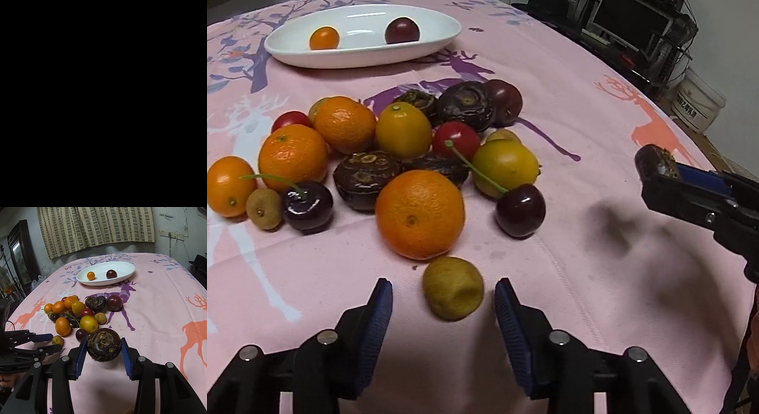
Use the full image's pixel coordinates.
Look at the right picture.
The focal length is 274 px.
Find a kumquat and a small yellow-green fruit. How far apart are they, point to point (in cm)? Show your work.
Kumquat: at (323, 38), depth ≈ 23.1 cm
Small yellow-green fruit: at (453, 288), depth ≈ 11.2 cm
Difference across the image ≈ 26.3 cm
Depth difference = 23.1 − 11.2 = 11.9 cm
Straight-line distance = √(difference across the image² + depth difference²) = √(26.3² + 11.9²) = 28.9 cm
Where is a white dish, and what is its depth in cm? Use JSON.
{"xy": [362, 34], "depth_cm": 31.3}
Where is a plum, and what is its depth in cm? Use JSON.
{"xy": [401, 29], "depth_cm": 25.4}
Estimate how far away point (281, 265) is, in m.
0.126
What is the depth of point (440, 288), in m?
0.113
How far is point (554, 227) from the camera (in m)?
0.164
